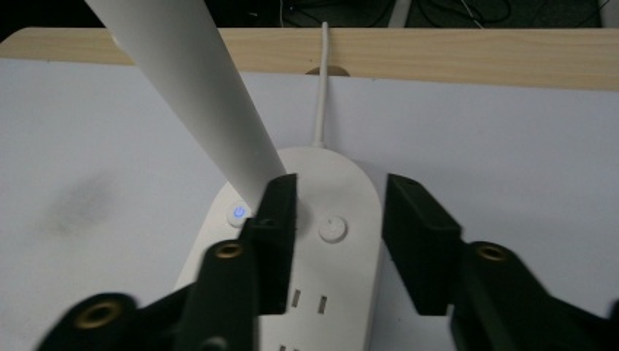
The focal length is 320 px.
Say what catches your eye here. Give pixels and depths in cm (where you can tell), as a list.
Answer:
- blue-lit power button (238, 214)
- stem (190, 88): 8.1 cm

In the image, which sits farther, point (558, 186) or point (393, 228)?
point (558, 186)

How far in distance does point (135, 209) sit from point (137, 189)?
0.060ft

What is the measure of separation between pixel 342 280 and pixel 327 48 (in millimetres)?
225

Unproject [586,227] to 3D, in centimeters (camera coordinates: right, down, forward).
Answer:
(14.4, 2.7, 16.4)

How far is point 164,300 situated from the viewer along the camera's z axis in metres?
0.07

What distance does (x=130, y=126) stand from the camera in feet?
0.94

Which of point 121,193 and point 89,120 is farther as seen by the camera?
point 89,120

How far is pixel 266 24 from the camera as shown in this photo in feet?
4.36

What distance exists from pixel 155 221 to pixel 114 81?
0.20 metres

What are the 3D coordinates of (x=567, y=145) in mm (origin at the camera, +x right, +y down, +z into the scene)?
(155, -18, 189)

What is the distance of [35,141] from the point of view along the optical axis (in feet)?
1.00

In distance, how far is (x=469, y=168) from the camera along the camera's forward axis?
0.20 m

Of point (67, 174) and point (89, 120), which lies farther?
point (89, 120)

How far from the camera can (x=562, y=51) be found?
0.25 metres

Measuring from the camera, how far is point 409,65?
0.28 m

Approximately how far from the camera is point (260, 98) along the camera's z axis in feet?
0.89

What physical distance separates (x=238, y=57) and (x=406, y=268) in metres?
0.31
